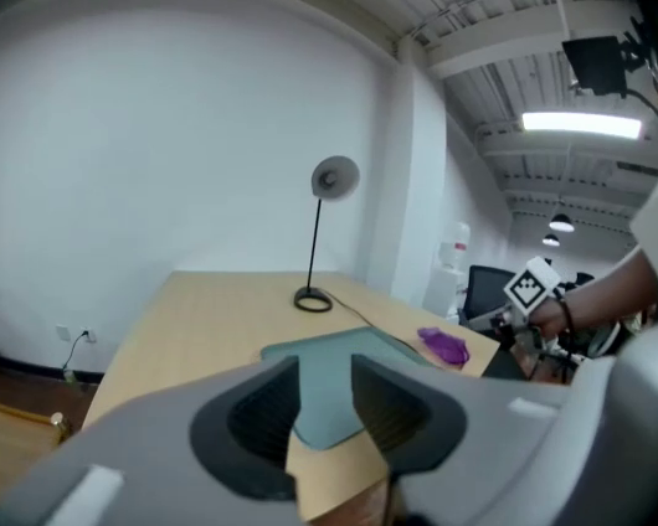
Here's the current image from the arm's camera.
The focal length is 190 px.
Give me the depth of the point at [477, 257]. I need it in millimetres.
around 2594 millimetres

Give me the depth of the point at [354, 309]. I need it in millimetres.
around 665 millimetres

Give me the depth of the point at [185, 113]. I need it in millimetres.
around 567 millimetres

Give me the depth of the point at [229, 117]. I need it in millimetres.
around 677 millimetres

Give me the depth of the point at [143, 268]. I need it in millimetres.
around 606 millimetres

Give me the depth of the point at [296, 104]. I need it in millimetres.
around 824 millimetres

